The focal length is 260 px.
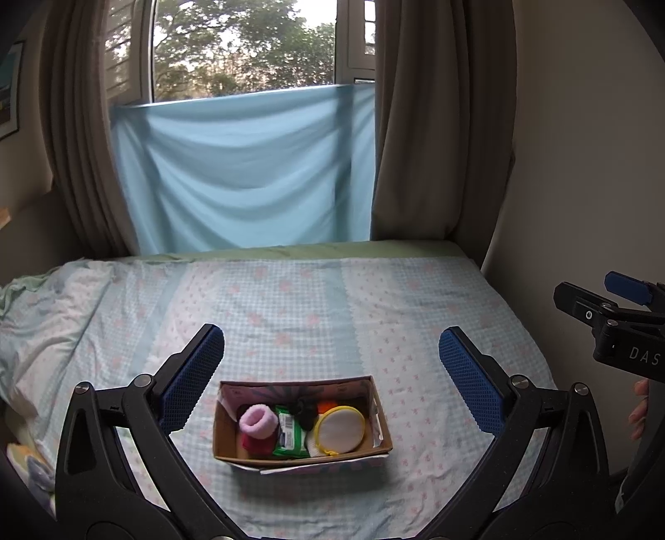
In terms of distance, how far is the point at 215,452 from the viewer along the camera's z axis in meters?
0.31

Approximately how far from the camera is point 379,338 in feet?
2.19

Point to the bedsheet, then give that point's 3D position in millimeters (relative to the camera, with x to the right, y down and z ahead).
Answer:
(316, 308), at (-50, 161, 756)

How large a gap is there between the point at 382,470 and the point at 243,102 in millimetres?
1269

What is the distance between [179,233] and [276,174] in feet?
2.01

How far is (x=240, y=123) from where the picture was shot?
3.035ft

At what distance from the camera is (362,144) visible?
1.04m

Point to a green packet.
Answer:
(290, 432)

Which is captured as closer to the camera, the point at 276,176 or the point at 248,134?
the point at 248,134

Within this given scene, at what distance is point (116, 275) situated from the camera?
2.653 feet

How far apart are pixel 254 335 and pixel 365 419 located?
1.234 ft

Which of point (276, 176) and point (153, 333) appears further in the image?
point (276, 176)

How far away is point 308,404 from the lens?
17.35 inches

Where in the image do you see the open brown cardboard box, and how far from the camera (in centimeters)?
[302,451], 38.9 centimeters

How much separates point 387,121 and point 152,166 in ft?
3.49

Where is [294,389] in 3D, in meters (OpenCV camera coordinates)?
(-0.079, 0.279, 0.470)

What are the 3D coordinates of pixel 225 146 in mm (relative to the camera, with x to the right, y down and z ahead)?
(-463, -465, 966)

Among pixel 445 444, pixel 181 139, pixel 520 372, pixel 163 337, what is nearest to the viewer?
pixel 445 444

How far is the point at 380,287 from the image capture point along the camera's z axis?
32.46 inches

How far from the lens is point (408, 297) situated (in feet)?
2.58

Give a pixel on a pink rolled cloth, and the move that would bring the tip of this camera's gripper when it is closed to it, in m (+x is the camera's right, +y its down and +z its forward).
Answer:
[258,420], offset (-0.143, 0.285, 0.269)
